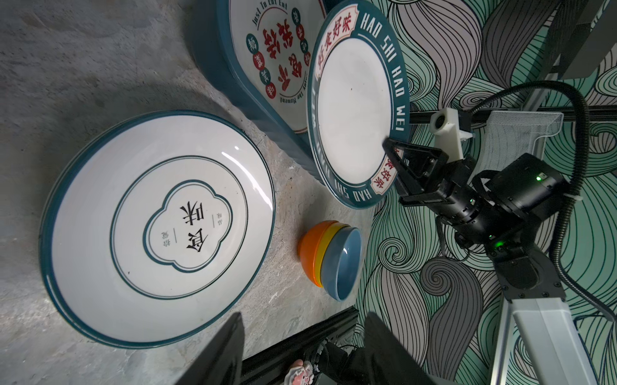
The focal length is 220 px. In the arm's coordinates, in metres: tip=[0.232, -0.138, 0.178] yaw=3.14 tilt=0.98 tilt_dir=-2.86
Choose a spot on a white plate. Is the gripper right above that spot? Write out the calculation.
White plate: pixel (159, 215)
Going straight down, the gripper lands at: (145, 236)
Gap right in the image ≈ 0.012 m
Gap up in the image ≈ 0.014 m
Image right, in the arm's axes = (cos(yaw), sin(yaw)) = (cos(3.14), sin(3.14)) = (-1.000, 0.002)
Image up, in the arm's axes = (-sin(yaw), cos(yaw)) = (-0.002, -1.000)
Move = gap right × image right + gap up × image up = 0.012 × (-1.000, 0.002) + 0.014 × (-0.002, -1.000) = (-0.012, -0.014) m
Goal = tip + move = (0.232, -0.138) + (-0.012, -0.014) = (0.220, -0.152) m
Length of the move = √((-0.012)² + (-0.014)²) = 0.018 m
Lined up (within 0.02 m)? 0.018 < 0.02, so yes
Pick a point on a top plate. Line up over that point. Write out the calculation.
Top plate: pixel (358, 95)
Going straight down, the gripper lands at: (145, 236)
Gap right in the image ≈ 0.195 m
Gap up in the image ≈ 0.123 m
Image right, in the arm's axes = (cos(yaw), sin(yaw)) = (cos(3.14), sin(3.14)) = (-1.000, 0.002)
Image up, in the arm's axes = (-sin(yaw), cos(yaw)) = (-0.002, -1.000)
Move = gap right × image right + gap up × image up = 0.195 × (-1.000, 0.002) + 0.123 × (-0.002, -1.000) = (-0.195, -0.123) m
Goal = tip + move = (0.232, -0.138) + (-0.195, -0.123) = (0.037, -0.261) m
Length of the move = √((-0.195)² + (-0.123)²) = 0.231 m
Lined up to begin with (within 0.02 m)? 0.231 ≥ 0.02, so no
